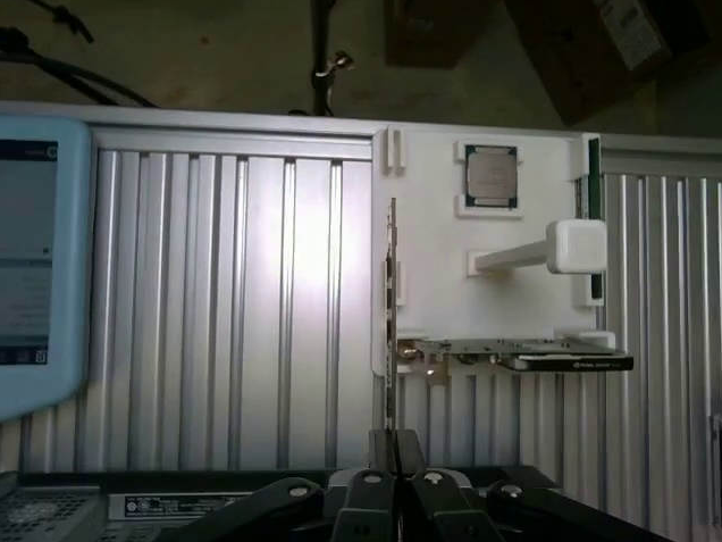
What's the distance to point (23, 276) from the camera position, in metres?
Answer:
I'd estimate 0.319 m.
Between point (358, 210) and point (293, 100), what's the distance, in metres?
Answer:
Estimated: 0.977 m.
Would point (250, 344) be more than 0.6 m from the camera in this shot?
Answer:
No.
Which is closer to where the photo was taken from, point (358, 210) or point (436, 85)?
Answer:
Pretty sure it's point (358, 210).
